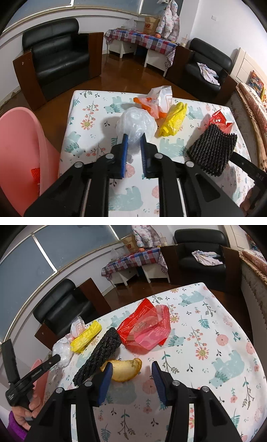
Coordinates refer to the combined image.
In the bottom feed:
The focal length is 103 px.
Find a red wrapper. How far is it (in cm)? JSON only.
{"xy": [145, 328], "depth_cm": 16.6}
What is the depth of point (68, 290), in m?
1.21
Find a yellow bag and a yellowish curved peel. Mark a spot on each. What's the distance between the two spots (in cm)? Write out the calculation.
Yellow bag: at (86, 336), depth ≈ 22.3 cm
Yellowish curved peel: at (123, 371), depth ≈ 14.1 cm
Difference in the image plane ≈ 11.0 cm
Depth difference = 22.3 - 14.1 = 8.2 cm
Total distance = sqrt(difference in the image plane^2 + depth difference^2) = sqrt(11.0^2 + 8.2^2) = 13.7 cm
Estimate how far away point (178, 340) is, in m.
0.15
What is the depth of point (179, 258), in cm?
80.1
